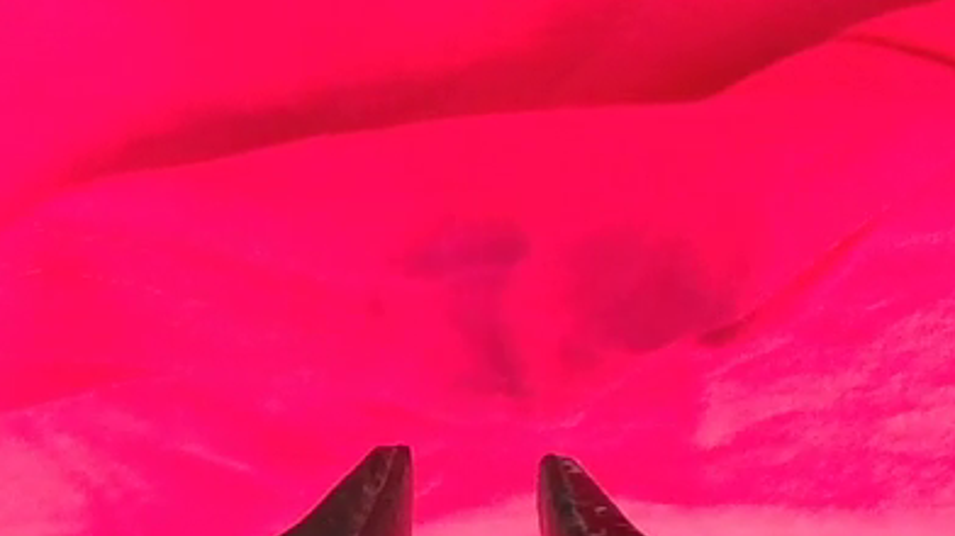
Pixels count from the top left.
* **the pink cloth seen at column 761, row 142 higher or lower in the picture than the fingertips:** higher
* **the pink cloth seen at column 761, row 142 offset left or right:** 39 millimetres right
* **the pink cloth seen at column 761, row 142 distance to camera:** 127 millimetres
